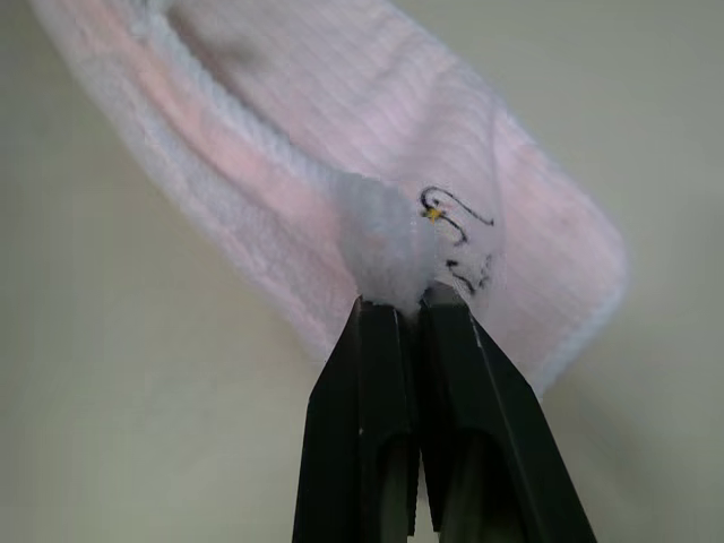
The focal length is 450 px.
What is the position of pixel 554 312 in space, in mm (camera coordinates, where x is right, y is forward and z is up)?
(68, 153, -14)

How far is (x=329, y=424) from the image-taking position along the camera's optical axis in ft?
0.200

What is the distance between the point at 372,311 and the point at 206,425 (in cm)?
10.6

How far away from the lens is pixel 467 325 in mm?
70

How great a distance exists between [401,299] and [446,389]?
0.065 feet

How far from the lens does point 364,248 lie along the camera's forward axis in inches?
3.29

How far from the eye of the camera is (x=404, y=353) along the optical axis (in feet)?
0.228

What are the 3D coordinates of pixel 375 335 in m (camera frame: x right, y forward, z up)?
(0.003, 0.070, -0.010)

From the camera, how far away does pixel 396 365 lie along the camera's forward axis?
0.214ft

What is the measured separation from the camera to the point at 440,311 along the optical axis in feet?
0.236

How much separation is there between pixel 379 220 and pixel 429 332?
1.00 inches

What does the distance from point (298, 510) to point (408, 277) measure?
0.040 m

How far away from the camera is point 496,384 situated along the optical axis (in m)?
0.064

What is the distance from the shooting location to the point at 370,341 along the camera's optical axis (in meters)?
0.069

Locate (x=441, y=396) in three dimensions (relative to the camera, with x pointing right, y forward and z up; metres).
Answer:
(0.012, 0.062, -0.017)

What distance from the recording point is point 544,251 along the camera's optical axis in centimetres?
16.0
